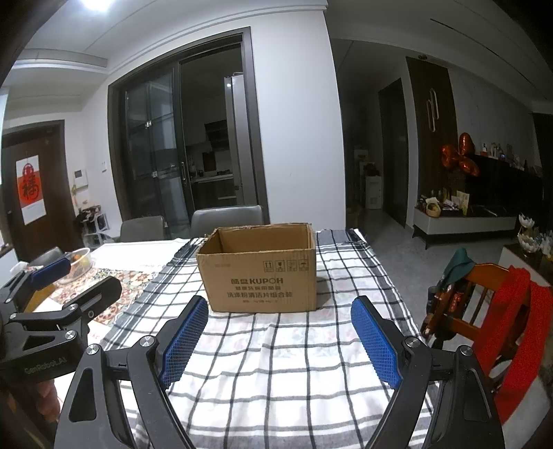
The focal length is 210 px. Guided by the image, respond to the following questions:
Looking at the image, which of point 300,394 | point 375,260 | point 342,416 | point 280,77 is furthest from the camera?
point 280,77

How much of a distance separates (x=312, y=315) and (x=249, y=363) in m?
0.167

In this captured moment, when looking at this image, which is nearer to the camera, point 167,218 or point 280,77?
point 280,77

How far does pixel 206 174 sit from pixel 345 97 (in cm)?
298.3

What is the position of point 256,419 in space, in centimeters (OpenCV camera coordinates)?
(-3.2, 25.6, 21.7)

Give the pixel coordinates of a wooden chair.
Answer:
(488, 277)

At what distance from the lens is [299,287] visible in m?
0.403

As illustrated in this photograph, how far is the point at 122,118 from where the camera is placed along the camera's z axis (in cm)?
147.2

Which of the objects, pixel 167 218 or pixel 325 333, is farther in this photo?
pixel 167 218

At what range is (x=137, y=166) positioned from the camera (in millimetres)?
1682

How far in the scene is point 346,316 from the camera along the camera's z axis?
0.403m

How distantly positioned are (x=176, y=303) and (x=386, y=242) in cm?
232.9

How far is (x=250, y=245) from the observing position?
0.534m

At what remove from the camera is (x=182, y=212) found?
1832 mm

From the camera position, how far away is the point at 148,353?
0.067m

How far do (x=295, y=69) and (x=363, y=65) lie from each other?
2084mm

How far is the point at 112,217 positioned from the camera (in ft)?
5.859

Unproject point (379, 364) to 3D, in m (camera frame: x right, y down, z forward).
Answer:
(0.047, 0.060, 0.080)
